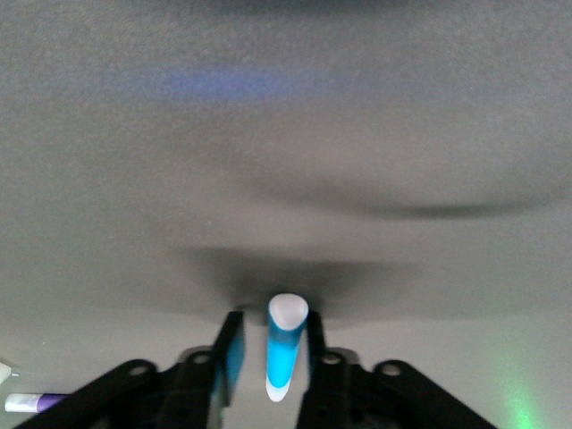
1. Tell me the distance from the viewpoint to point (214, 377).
4.5 inches.
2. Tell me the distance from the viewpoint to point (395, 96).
2.7 inches.
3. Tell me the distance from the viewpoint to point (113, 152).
3.3 inches.
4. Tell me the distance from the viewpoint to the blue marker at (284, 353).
6.0 inches.
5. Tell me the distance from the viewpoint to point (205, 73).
2.6 inches.
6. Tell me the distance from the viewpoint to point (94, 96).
2.8 inches.
